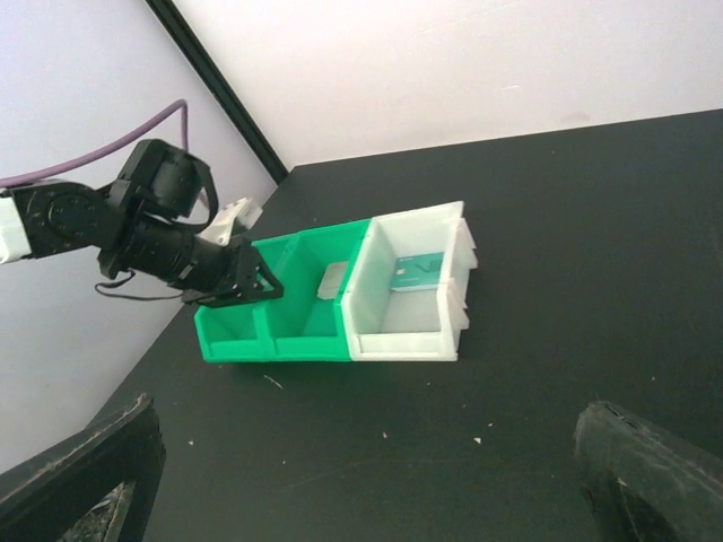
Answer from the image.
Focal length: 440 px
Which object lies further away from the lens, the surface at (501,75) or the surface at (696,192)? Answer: The surface at (501,75)
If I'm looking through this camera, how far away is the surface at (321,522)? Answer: Approx. 41.1cm
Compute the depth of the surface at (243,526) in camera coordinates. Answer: Approx. 44.4cm
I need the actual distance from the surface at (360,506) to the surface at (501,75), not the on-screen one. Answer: Approx. 60.3cm
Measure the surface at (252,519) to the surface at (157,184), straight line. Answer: Approx. 34.5cm
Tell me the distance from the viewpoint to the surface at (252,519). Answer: Approx. 44.4cm
